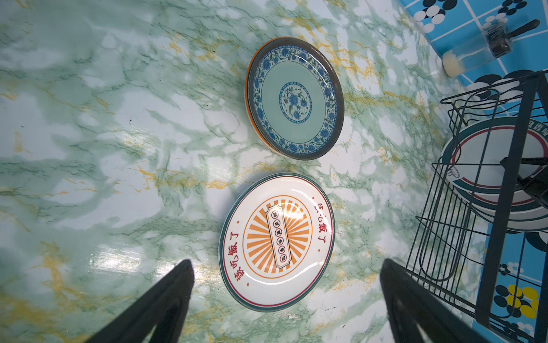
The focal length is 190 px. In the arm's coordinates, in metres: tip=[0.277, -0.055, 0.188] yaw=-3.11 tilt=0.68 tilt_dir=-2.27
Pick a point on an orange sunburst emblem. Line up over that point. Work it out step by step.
Orange sunburst emblem: at (278, 227)
Going straight down, the gripper lands at: (219, 204)
Offset right in the image ~ 0.085 m
Offset up in the image ~ -0.040 m
Image right, in the arm's axes = (cos(yaw), sin(yaw)) = (cos(-3.11), sin(-3.11)) = (-1.000, -0.032)
Image up, in the arm's axes = (-sin(yaw), cos(yaw)) = (0.032, -1.000)
Move = offset right * image right + offset up * image up = 0.085 * (-1.000, -0.032) + (-0.040) * (0.032, -1.000) = (-0.086, 0.037) m
Target = tip + move = (0.277, -0.055) + (-0.086, 0.037) = (0.191, -0.018) m
Distance to move = sqrt((-0.086)**2 + 0.037**2) = 0.094 m
Lined up before moving (within 0.02 m)? 0.094 >= 0.02, so no
